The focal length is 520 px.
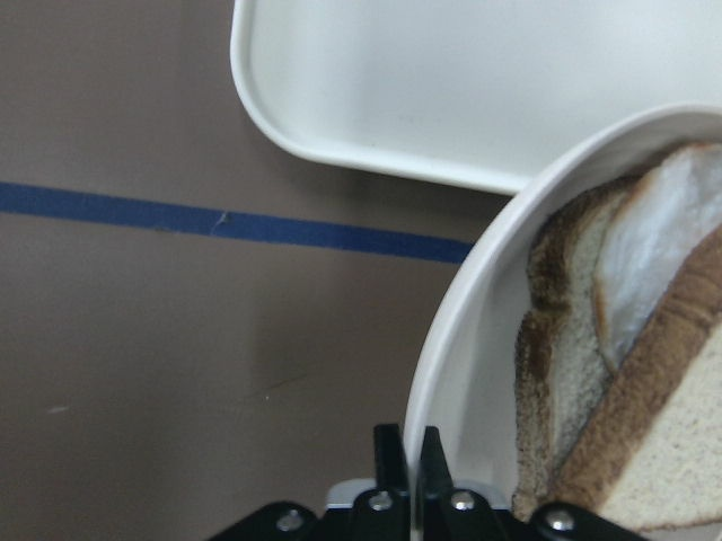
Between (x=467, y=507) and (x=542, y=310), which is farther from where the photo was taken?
(x=542, y=310)

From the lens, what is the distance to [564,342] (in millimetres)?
158

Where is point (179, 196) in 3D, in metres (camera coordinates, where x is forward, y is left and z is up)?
(0.190, 0.067, 0.028)

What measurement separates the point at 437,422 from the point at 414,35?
0.476 ft

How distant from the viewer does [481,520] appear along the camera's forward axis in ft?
0.350

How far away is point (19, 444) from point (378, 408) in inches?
5.34

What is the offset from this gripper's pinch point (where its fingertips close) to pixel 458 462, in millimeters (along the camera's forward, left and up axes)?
(10, -18, -5)

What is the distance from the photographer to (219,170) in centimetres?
19.3

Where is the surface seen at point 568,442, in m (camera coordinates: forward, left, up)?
(0.159, -0.062, -0.052)

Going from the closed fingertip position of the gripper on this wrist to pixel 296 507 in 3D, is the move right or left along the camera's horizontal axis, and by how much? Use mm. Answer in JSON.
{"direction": "left", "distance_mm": 27}

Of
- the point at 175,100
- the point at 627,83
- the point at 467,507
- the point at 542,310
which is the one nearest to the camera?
the point at 467,507

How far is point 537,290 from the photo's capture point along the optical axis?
0.538ft

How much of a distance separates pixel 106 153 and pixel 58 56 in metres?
0.034

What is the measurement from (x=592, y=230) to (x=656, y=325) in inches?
1.30

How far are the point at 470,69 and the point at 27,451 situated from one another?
223mm

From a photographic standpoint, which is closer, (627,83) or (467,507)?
(467,507)

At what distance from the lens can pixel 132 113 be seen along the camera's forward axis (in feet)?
0.595

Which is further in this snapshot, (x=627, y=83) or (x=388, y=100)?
(x=627, y=83)

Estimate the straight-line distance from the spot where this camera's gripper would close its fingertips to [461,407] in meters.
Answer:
0.025

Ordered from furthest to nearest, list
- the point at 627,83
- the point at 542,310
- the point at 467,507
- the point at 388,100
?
the point at 627,83
the point at 388,100
the point at 542,310
the point at 467,507

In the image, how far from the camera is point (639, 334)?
15.6 centimetres

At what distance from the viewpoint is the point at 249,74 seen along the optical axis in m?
0.185

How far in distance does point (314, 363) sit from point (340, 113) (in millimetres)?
100

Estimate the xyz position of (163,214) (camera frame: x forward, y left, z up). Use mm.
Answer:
(189, 73, 21)

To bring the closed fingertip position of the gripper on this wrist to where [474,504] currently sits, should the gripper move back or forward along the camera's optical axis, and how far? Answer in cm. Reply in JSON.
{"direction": "back", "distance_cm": 4.8}

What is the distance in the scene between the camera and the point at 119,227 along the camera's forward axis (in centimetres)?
18.6

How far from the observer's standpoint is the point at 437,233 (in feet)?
0.729
